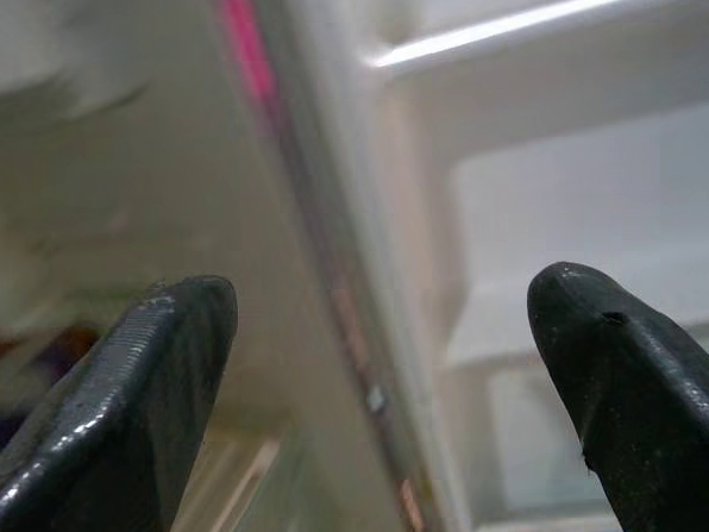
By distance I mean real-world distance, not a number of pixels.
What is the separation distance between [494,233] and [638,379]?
1.043ft

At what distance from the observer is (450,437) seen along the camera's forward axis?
1.452 feet

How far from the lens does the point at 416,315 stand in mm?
359

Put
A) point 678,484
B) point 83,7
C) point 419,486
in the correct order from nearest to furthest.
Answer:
point 678,484
point 83,7
point 419,486

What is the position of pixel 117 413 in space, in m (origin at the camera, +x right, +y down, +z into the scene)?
(-0.029, 0.018, 0.059)

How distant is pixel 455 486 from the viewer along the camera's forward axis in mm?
457

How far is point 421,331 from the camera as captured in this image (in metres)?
0.362

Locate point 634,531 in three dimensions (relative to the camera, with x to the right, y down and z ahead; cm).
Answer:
(4.1, 3.9, 7.0)

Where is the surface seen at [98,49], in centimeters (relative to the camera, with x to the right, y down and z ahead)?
(-18.0, -15.2, 34.3)

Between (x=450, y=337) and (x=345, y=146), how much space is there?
183mm

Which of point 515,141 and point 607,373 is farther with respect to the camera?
point 515,141

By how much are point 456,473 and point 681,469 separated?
43.7cm

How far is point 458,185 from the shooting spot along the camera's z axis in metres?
0.358

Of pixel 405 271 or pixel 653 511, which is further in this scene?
pixel 405 271

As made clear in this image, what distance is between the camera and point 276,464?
53.9 cm

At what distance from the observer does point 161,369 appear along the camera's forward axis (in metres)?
0.066

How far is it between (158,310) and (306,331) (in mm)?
375

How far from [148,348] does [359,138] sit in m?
0.230

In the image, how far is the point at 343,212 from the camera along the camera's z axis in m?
0.298

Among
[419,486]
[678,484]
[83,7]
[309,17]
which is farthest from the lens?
[419,486]

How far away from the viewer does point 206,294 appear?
84 millimetres

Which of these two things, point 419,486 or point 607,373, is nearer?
point 607,373

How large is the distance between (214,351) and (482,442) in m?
0.478
